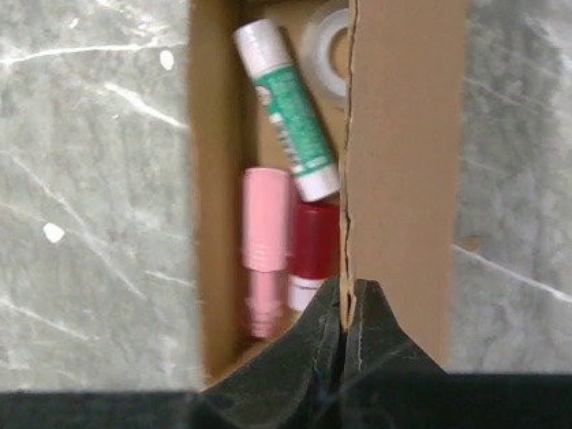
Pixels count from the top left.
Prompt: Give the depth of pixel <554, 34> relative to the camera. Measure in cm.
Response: Approximately 25.8cm.

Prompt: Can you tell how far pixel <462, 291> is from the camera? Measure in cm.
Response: Approximately 29.0cm.

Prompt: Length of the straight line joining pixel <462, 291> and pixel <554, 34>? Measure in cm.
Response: Approximately 13.1cm.

